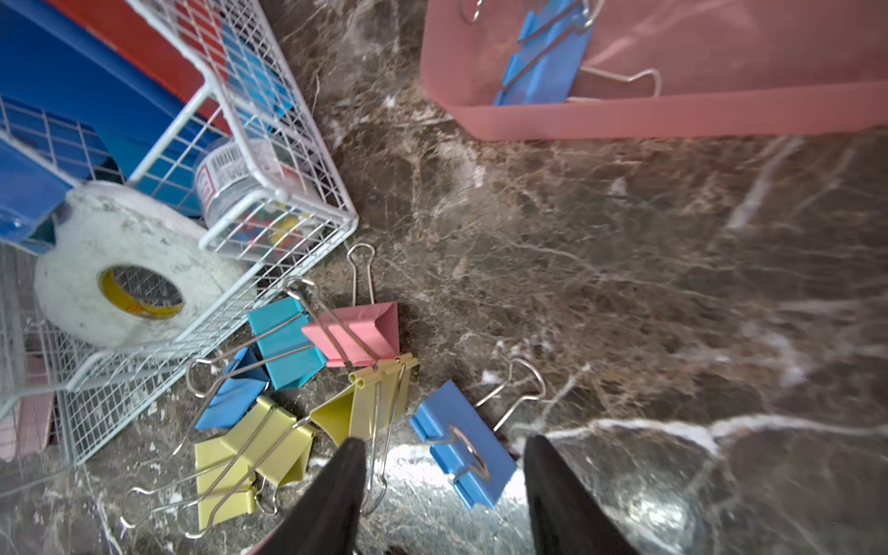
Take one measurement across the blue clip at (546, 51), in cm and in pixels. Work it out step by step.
Physical size ≈ 3.5 cm
Endpoints: (517, 40), (580, 64)
Apparent size = √((580 - 517)² + (64 - 40)²) = 67 px
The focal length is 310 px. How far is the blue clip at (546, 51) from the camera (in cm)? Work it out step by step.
Distance = focal length × physical size / apparent size = 310 × 3.5 / 67 = 16.2 cm
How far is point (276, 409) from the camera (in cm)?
20.9
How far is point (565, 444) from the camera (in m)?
0.147
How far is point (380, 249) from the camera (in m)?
0.193
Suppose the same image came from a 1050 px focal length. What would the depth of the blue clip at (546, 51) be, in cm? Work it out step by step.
Distance = focal length × physical size / apparent size = 1050 × 3.5 / 67 = 54.9 cm
